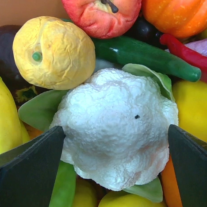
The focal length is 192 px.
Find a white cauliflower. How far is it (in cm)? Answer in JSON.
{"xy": [115, 132], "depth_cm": 14.3}
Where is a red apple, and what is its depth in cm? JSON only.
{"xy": [102, 13], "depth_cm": 14.4}
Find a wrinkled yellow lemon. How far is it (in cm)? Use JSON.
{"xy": [53, 50], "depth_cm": 13.1}
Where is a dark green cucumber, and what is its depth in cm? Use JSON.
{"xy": [144, 53], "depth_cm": 16.7}
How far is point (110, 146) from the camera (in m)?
0.146
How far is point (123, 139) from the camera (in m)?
0.145
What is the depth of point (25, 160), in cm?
8.8
